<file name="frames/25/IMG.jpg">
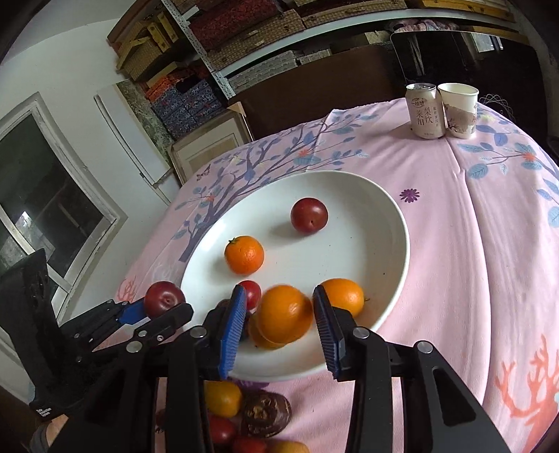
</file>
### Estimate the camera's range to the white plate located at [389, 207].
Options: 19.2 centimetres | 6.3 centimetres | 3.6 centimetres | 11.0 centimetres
19.2 centimetres

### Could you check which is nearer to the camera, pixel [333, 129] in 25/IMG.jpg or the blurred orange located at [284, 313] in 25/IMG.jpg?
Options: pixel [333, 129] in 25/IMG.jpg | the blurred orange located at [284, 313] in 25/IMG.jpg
the blurred orange located at [284, 313] in 25/IMG.jpg

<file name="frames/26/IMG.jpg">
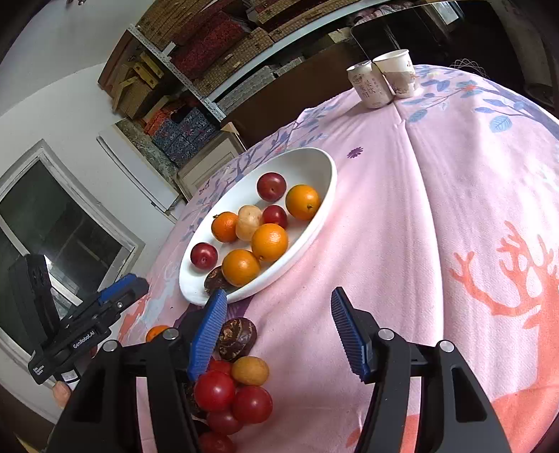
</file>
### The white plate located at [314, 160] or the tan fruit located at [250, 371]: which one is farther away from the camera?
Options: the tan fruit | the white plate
the white plate

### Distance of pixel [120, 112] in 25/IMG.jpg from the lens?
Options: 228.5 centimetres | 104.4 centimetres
104.4 centimetres

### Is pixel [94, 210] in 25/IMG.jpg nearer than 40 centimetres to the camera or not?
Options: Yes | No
No

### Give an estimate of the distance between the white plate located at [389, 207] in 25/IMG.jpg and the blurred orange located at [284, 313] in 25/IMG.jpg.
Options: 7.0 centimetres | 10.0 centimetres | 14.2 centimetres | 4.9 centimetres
14.2 centimetres

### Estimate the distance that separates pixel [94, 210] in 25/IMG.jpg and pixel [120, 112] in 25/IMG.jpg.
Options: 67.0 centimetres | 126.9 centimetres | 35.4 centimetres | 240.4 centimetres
67.0 centimetres

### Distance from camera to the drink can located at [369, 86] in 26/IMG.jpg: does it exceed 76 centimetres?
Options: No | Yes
No

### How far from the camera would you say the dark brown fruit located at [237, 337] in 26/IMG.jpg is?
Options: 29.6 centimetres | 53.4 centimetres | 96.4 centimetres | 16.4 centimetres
16.4 centimetres

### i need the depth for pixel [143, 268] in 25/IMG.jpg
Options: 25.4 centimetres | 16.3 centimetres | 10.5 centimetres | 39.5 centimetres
39.5 centimetres

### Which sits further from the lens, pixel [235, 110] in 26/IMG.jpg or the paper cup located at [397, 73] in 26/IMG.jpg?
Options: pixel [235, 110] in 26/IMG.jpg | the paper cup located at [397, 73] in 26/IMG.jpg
pixel [235, 110] in 26/IMG.jpg

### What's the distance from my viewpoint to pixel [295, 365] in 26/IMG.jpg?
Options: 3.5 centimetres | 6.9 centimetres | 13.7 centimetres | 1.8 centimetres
13.7 centimetres

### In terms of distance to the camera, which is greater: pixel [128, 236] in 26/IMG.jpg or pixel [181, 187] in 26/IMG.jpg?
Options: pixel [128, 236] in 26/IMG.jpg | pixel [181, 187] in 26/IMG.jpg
pixel [181, 187] in 26/IMG.jpg

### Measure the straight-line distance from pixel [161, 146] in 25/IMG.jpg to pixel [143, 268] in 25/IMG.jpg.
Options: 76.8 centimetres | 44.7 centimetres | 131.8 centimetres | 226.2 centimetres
131.8 centimetres

